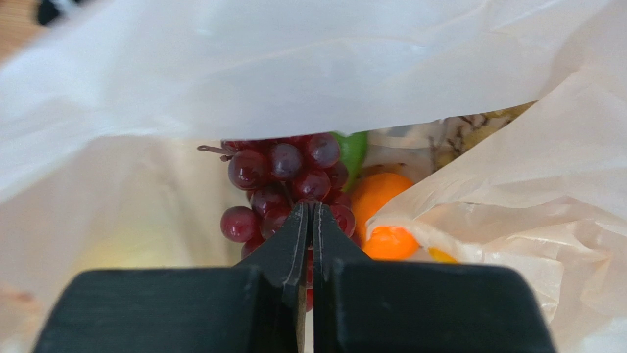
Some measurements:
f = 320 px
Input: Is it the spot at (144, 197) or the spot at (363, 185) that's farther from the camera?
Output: The spot at (144, 197)
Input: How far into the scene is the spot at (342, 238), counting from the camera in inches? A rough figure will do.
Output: Around 4 in
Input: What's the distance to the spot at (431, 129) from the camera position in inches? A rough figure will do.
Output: Around 12 in
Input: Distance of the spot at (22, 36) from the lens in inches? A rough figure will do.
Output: Around 13 in
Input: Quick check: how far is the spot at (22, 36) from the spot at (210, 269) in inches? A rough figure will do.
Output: Around 17 in
